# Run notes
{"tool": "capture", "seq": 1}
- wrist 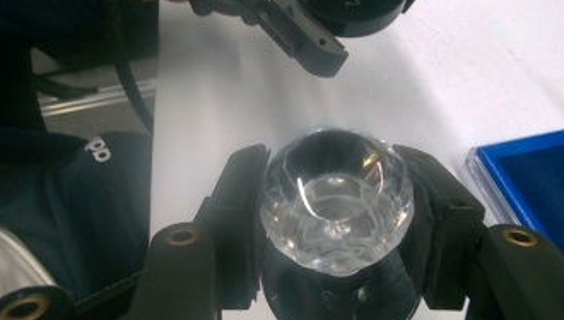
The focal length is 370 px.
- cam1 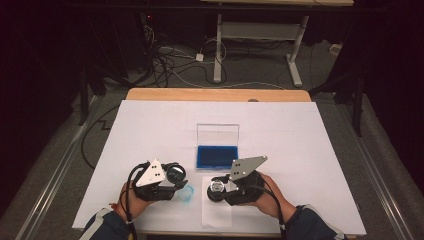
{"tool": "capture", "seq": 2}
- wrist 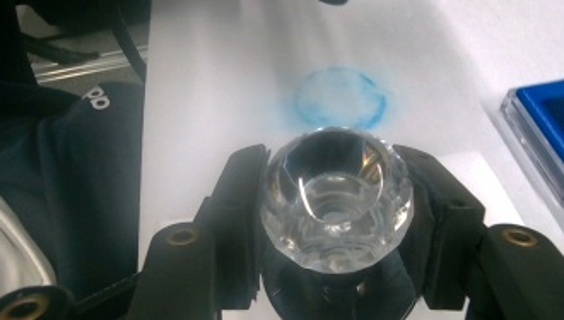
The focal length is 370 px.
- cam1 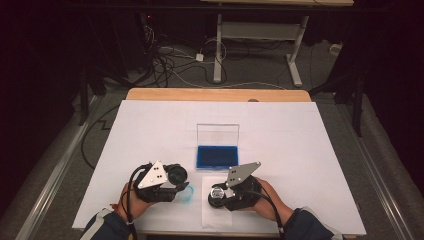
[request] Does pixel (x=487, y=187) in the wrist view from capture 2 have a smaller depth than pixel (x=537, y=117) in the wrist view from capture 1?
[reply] Yes
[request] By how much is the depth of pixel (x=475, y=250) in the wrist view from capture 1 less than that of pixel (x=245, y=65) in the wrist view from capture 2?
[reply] 15.4 cm
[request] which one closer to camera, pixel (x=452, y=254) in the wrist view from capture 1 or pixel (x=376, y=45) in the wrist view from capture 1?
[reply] Pixel (x=452, y=254) in the wrist view from capture 1
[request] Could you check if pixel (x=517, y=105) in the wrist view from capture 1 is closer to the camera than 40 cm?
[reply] Yes
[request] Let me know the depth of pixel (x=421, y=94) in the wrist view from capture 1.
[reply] About 24.9 cm
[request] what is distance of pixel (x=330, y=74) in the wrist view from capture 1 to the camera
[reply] About 16.4 cm
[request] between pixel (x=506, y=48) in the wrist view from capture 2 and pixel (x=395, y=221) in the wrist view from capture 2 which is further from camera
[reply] Pixel (x=506, y=48) in the wrist view from capture 2
